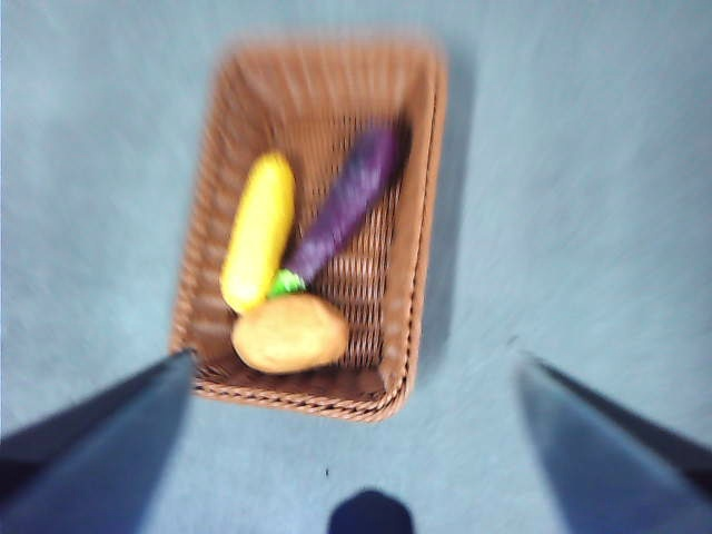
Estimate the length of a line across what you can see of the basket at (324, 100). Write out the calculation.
Physical size ≈ 19.1 cm
Edges: (192, 207), (431, 234)
Apparent size = √((431 − 192)² + (234 − 207)²) = 241 px
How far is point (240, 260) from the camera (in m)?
0.40
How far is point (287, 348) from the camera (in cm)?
36.8
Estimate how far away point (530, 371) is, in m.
0.11
